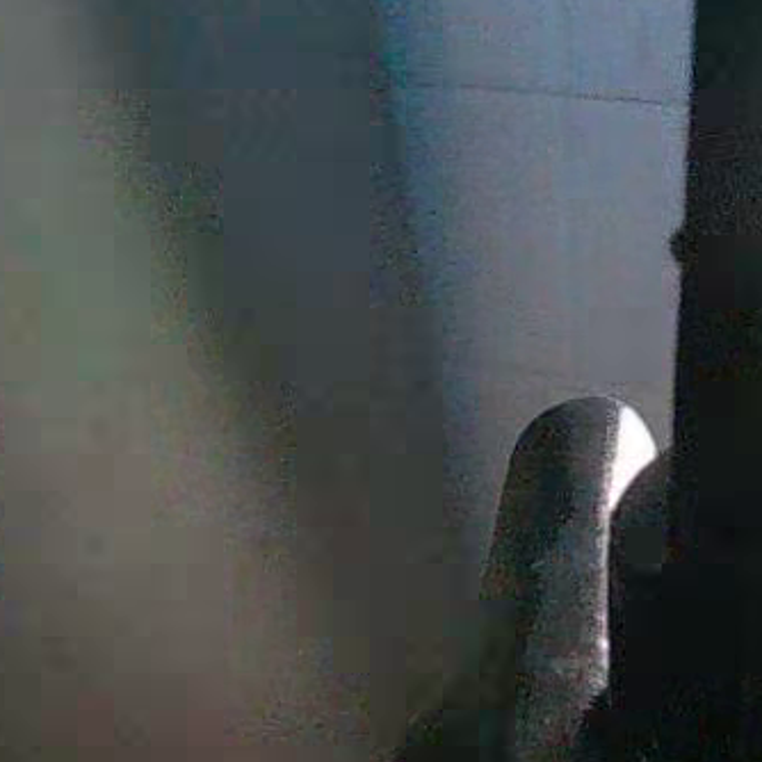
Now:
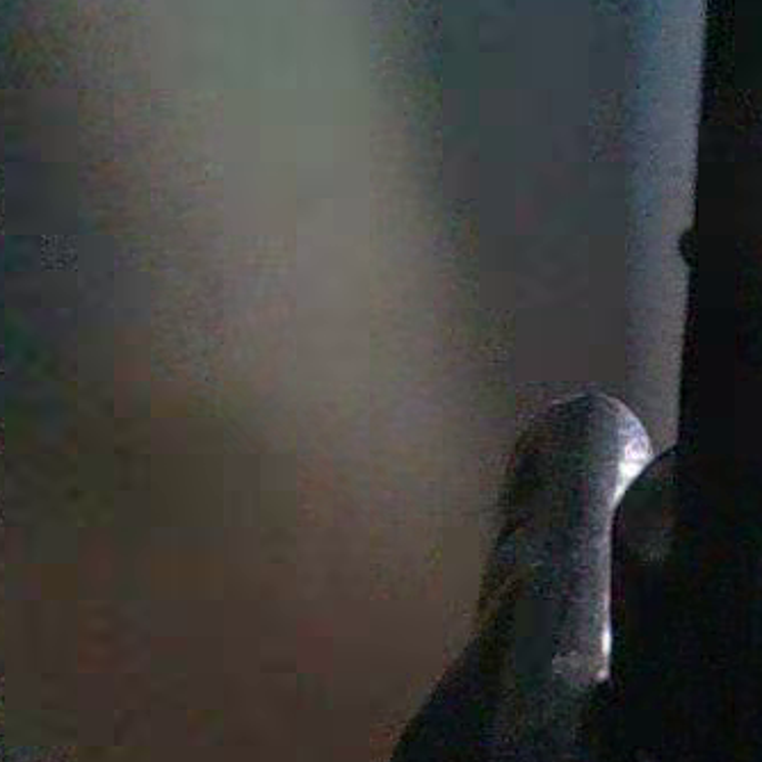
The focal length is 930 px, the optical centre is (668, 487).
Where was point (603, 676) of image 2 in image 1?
on the gripper
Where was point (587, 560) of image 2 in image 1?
on the gripper
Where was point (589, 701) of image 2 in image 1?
on the gripper
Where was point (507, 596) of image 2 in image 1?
on the gripper
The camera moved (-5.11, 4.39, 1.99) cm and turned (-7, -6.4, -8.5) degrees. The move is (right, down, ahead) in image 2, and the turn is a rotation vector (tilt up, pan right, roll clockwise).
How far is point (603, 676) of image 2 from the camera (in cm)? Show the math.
Match in image 1: it moves with the camera, so can't triangulate
Depth by eye ≈ 6.4 cm
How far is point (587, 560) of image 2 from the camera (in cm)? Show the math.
Match in image 1: it moves with the camera, so can't triangulate
Depth by eye ≈ 7.2 cm
